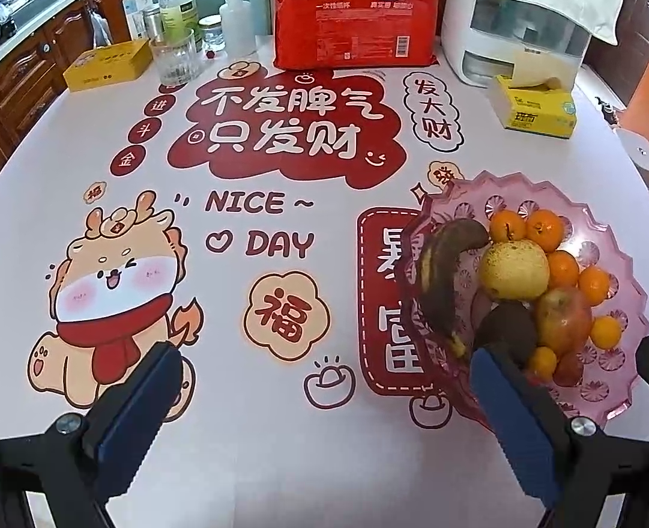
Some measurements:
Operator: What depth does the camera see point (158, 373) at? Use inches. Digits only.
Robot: 3.8
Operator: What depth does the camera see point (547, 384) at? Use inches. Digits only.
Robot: 11.1
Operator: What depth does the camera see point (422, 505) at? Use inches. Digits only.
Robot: 10.0
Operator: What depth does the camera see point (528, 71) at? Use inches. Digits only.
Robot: 17.9
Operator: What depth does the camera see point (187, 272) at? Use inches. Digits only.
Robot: 14.5
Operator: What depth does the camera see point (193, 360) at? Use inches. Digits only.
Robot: 12.6
